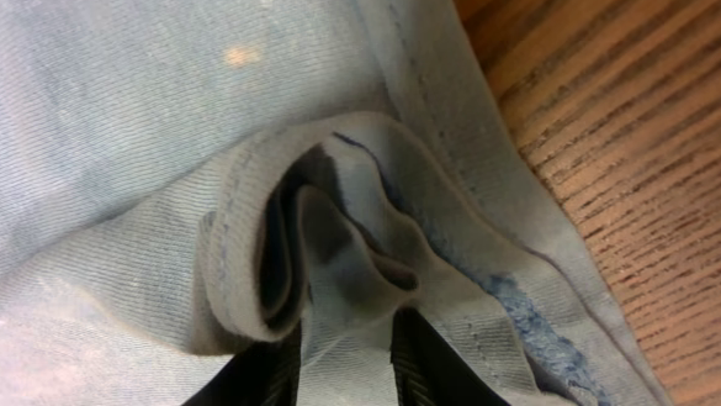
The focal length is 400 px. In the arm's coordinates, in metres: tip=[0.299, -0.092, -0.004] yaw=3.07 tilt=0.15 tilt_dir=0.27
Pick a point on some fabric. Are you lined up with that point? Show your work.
Fabric: at (243, 173)
Where the gripper would land: (344, 329)
Error right in the picture ≈ -0.019 m
Error up in the picture ≈ 0.041 m
Picture right, in the arm's axes = (cos(yaw), sin(yaw)) = (cos(3.07), sin(3.07)) = (-0.997, 0.072)
Picture up, in the arm's axes = (-sin(yaw), cos(yaw)) = (-0.072, -0.997)
Move = error right × picture right + error up × picture up = -0.019 × (-0.997, 0.072) + 0.041 × (-0.072, -0.997) = (0.016, -0.042) m
Goal = tip + move = (0.299, -0.092) + (0.016, -0.042) = (0.315, -0.134) m
Distance to move = √(0.016² + (-0.042)²) = 0.045 m
Lined up (within 0.02 m)? 0.045 ≥ 0.02, so no
